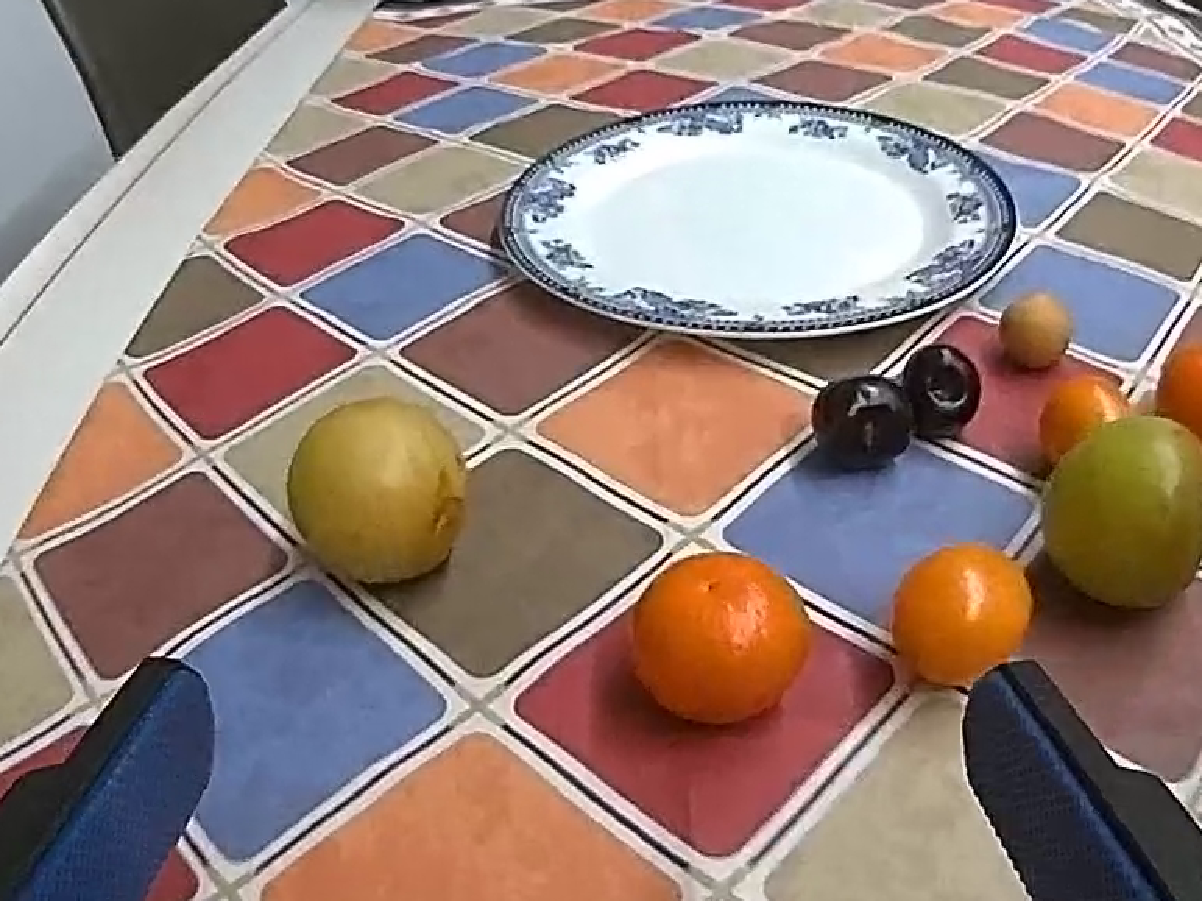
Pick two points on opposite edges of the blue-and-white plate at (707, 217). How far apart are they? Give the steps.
True span ≈ 21.4 cm
Opposite edges: (502, 218), (1015, 218)
Apparent span = 1015 - 502 = 513 px
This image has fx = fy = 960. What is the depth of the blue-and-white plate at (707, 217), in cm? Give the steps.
Depth = focal length × true span / apparent span = 960 × 21.4 / 513 = 40.0 cm
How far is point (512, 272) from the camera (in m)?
0.390
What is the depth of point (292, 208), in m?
0.466
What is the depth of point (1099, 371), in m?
0.299
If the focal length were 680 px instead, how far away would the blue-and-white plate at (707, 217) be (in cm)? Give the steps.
Depth = focal length × true span / apparent span = 680 × 21.4 / 513 = 28.4 cm
